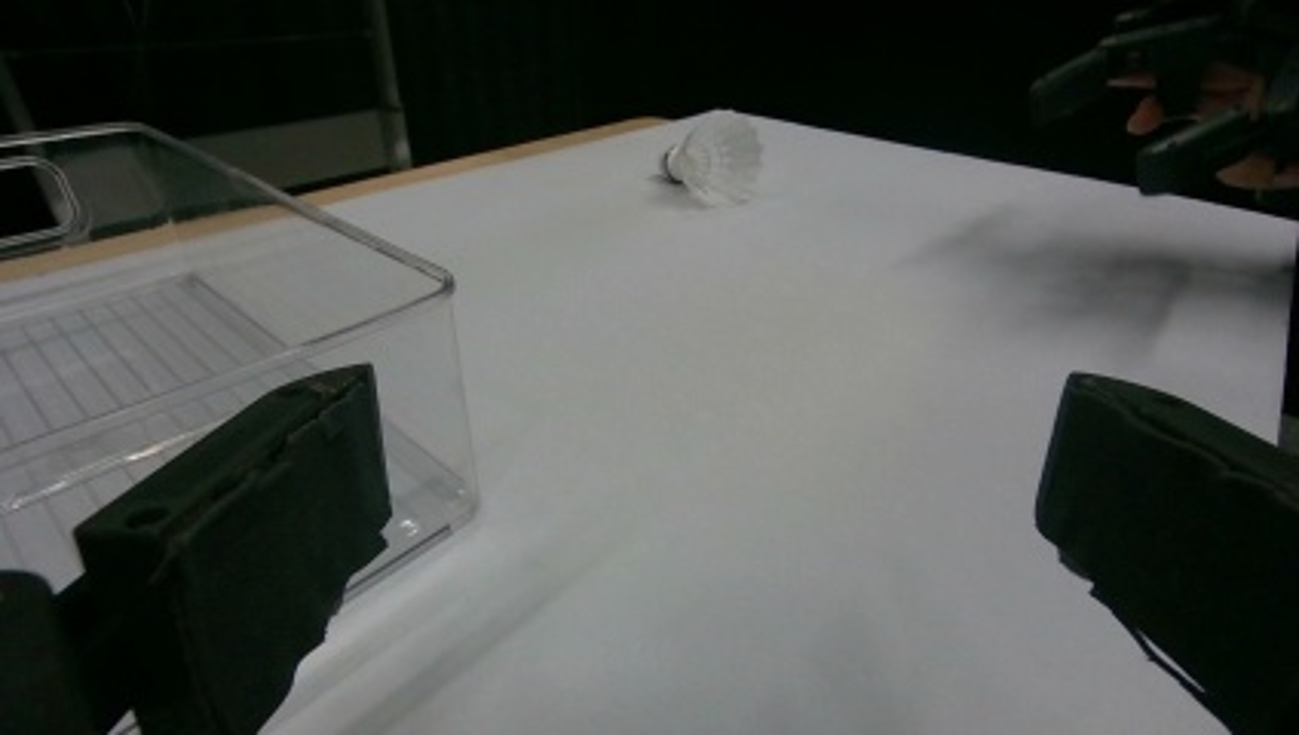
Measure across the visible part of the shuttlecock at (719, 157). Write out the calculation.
Actual size ≈ 7.0 cm
Opposite edges: (663, 157), (761, 157)
Apparent size = 761 − 663 = 98 px
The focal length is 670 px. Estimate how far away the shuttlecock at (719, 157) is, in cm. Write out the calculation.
Depth = focal length × actual size ÷ apparent size = 670 × 7.0 ÷ 98 = 47.9 cm
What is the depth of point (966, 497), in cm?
22.3
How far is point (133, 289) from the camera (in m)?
0.33
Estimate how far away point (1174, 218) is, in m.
0.48
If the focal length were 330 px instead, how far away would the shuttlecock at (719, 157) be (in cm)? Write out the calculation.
Depth = focal length × actual size ÷ apparent size = 330 × 7.0 ÷ 98 = 23.6 cm
